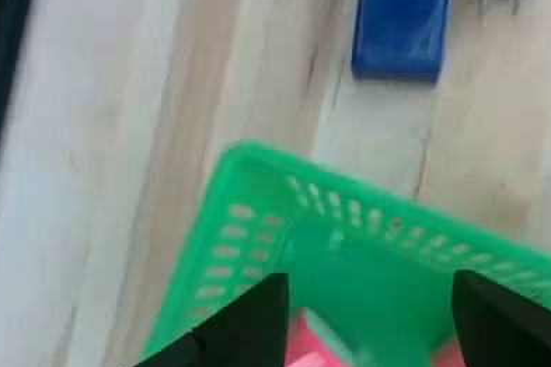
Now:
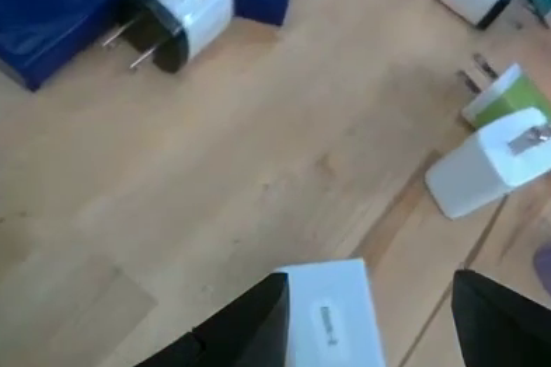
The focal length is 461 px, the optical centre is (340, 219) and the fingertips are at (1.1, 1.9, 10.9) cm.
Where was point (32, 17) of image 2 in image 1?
[417, 22]
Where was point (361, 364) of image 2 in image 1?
out of view
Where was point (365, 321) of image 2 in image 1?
out of view
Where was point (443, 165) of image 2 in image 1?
out of view
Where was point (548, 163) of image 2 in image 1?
out of view
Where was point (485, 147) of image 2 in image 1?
out of view
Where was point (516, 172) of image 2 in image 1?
out of view
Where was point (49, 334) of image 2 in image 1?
out of view
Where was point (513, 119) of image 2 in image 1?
out of view
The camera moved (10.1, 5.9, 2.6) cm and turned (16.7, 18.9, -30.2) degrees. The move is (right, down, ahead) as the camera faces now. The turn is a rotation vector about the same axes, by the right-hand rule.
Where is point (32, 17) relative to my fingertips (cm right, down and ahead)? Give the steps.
Same point in image 1: (417, 22)
Lens distortion: small
With the camera's turn undone = (417, 22) rotated by (-16.7, -18.9, 30.2) degrees = (317, 186)
Disparity in x = 317 - 32 = 285 px
Pixels from centre = 317 - 340 = -23 px
Depth = (focal length · move right - pixels from centre · move ahead) / disparity = (461 · 10.1 - (-23) · 2.6) / 285 = (4656.1 - (-59.8)) / 285 = 4715.9 / 285 = 16.5 cm
Right of the camera ≈ -11.1 cm
Down from the camera ≈ -7.4 cm
From the fingertips = (right, down, depth) - fingertips = (-11.1, -7.4, 16.5) - (1.1, 1.9, 10.9) = (-12.2, -9.3, 5.6) cm
Would closing now pinch that exact spot? no
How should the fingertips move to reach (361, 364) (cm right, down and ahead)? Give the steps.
Same point in image 1: out of view, so can't triangulate
Depth ≈ 16.4 cm
Right of the camera = (x - centre x) · depth / focal length = (361 - 340) · 16.4 / 461 = 0.7 cm
Down from the camera = (y - centre y) · depth / focal length = (364 - 219) · 16.4 / 461 = 5.2 cm
From the fingertips = (right, down, depth) - fingertips = (0.7, 5.2, 16.4) - (1.1, 1.9, 10.9) = (-0.4, 3.3, 5.5) cm
Would closing now pinch that exact spot? no
